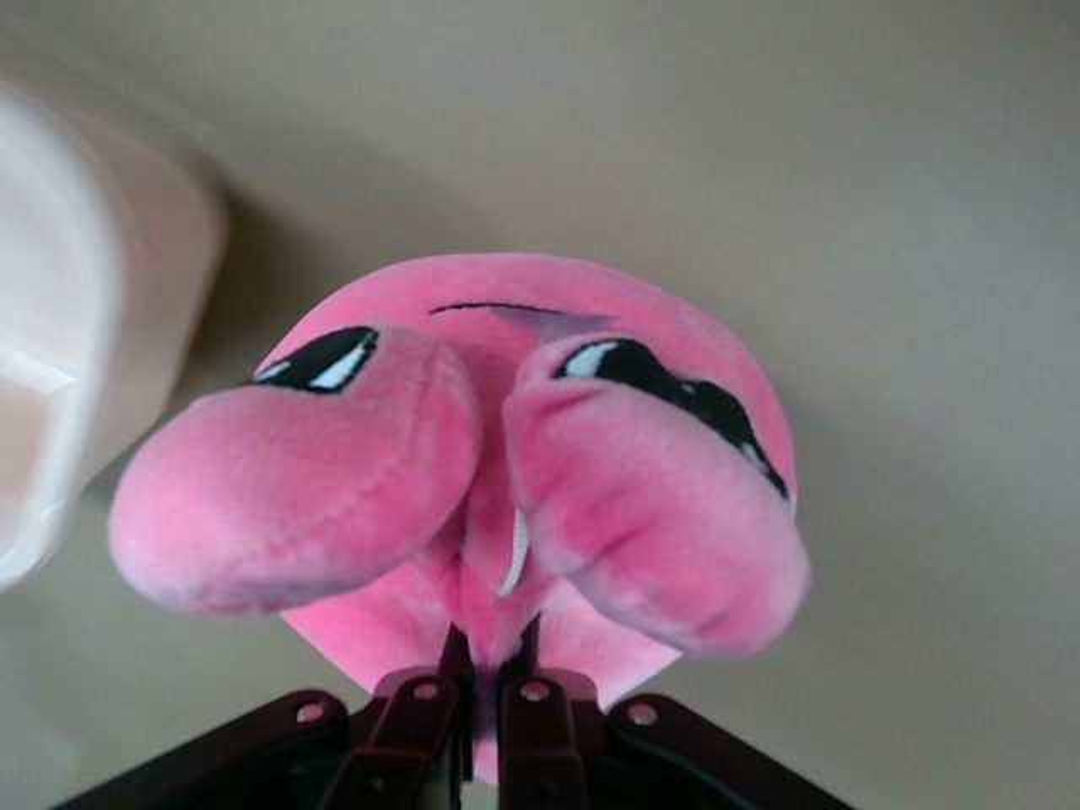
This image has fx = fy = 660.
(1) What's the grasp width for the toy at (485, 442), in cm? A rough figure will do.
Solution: 11cm.
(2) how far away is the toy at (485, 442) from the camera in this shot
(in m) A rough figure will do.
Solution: 0.13m.
